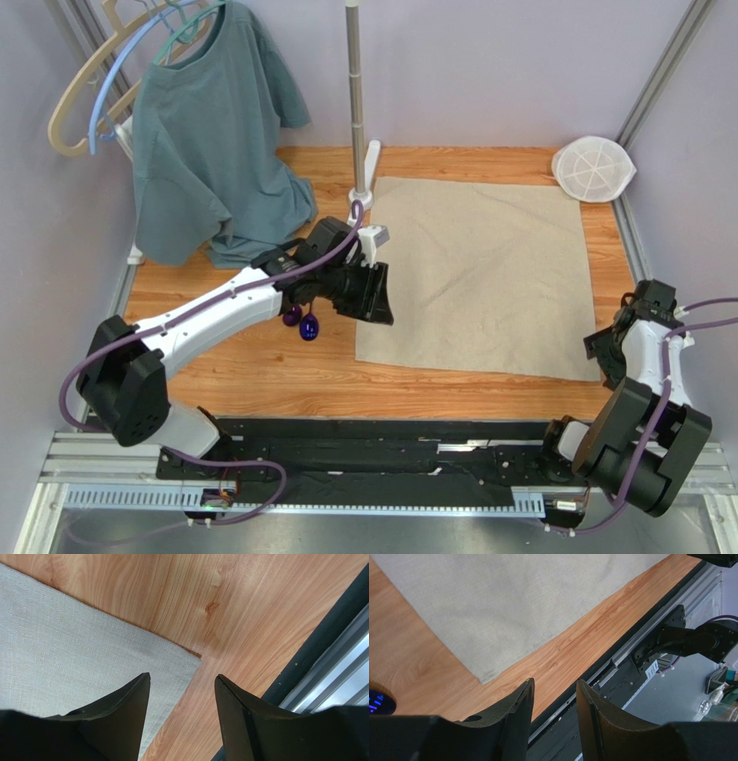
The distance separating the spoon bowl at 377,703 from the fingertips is 8 inches.
